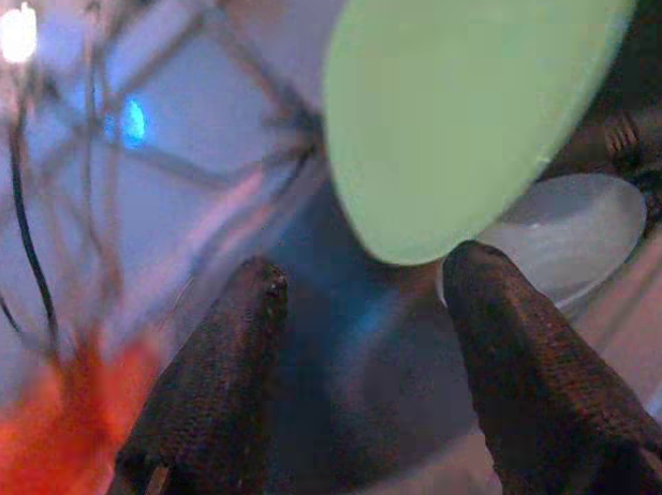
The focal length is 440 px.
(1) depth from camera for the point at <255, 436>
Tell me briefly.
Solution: Roughly 0.069 metres.
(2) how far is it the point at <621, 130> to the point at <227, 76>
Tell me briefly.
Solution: Around 0.429 metres, point to point.
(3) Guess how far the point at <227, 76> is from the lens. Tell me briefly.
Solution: Roughly 0.505 metres from the viewpoint.
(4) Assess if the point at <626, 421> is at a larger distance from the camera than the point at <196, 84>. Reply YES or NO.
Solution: NO.
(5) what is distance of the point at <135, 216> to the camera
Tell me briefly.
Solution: Roughly 0.509 metres from the viewpoint.
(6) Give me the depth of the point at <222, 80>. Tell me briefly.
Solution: Approximately 0.504 metres.
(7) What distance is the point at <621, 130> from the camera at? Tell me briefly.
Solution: Depth: 0.425 metres.
